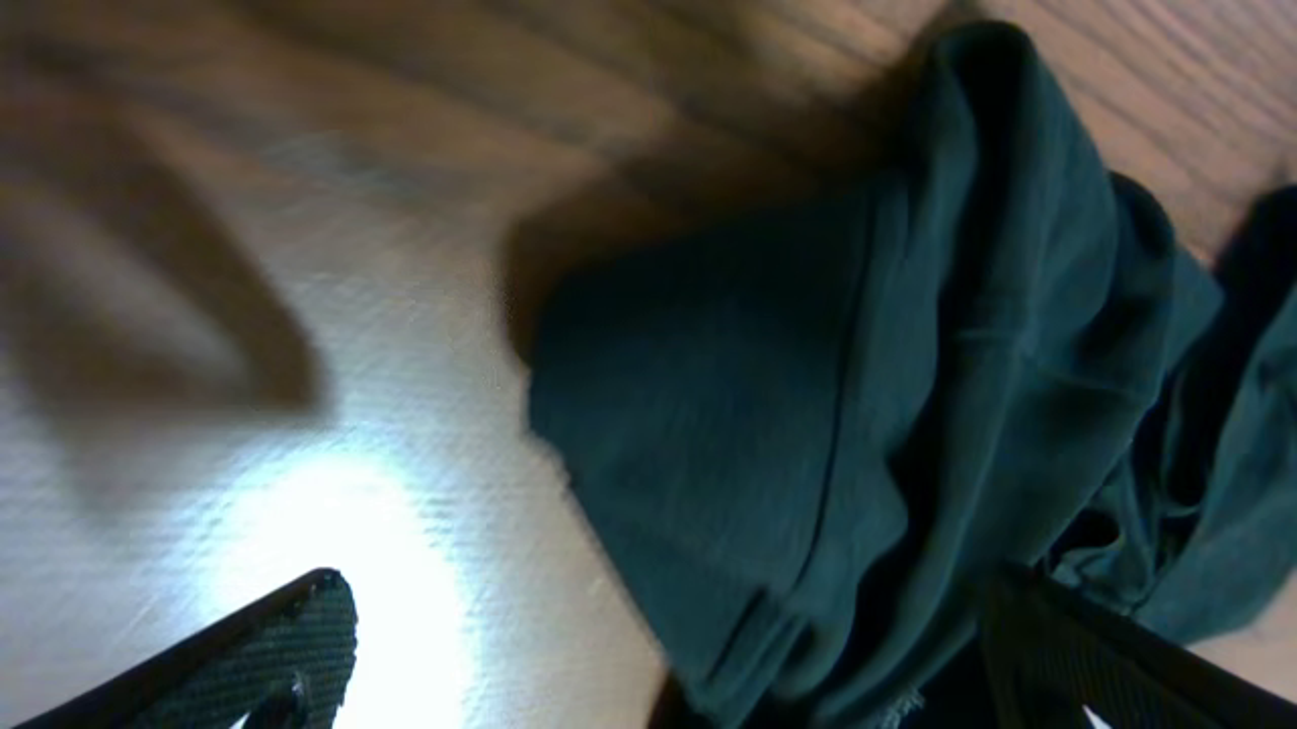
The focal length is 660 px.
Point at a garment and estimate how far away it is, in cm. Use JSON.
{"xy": [848, 381], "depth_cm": 12.0}
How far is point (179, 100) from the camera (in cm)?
9.2
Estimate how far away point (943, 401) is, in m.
0.14
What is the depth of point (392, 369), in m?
0.12
